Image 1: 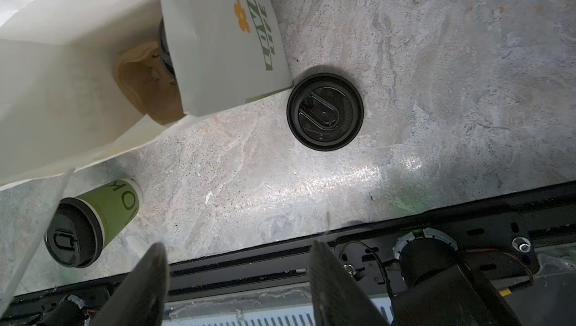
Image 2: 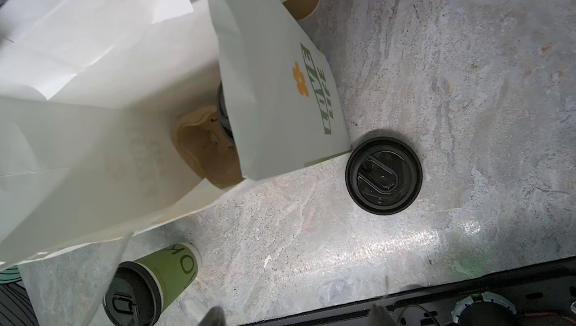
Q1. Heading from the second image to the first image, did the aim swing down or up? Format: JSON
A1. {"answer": "down"}

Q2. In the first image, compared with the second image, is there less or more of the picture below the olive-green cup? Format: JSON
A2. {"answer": "more"}

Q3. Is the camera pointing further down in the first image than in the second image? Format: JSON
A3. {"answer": "yes"}

